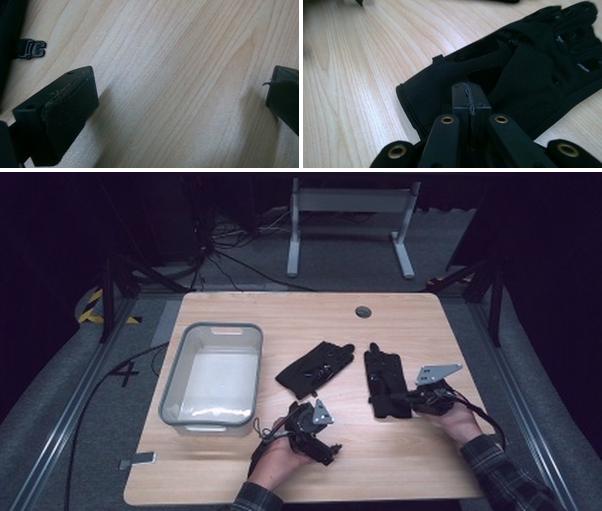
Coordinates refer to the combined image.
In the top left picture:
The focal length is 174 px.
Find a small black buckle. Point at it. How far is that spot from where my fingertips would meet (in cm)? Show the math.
Where the fingertips would meet: pixel (185, 78), depth ~ 11.2 cm
Small black buckle: pixel (30, 48), depth ~ 10.6 cm
Ahead = object depth - fingertip depth = 10.6 - 11.2 = -0.6 cm
Right of the fingertips ~ -9.5 cm
Down from the fingertips ~ -1.9 cm
Straight-line distance = sqrt(ahead**2 + right**2 + down**2) = sqrt((-0.6)**2 + (-9.5)**2 + (-1.9)**2) = 9.7 cm
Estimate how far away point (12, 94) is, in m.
0.097
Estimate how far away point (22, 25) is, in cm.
11.5
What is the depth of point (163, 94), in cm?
9.7
